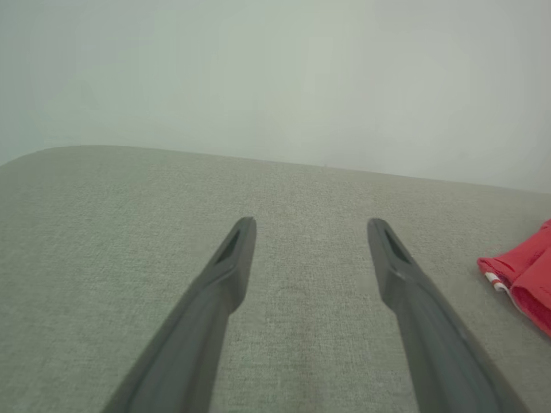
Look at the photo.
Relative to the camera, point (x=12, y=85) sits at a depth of 55 centimetres.
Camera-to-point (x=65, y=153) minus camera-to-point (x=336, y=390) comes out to 25 centimetres.
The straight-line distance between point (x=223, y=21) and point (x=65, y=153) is 33 centimetres.
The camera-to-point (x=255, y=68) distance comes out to 52 centimetres.
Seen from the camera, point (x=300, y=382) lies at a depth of 15 centimetres.
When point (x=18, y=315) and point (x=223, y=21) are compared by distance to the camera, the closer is point (x=18, y=315).
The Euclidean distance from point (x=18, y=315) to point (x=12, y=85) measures 57 centimetres.
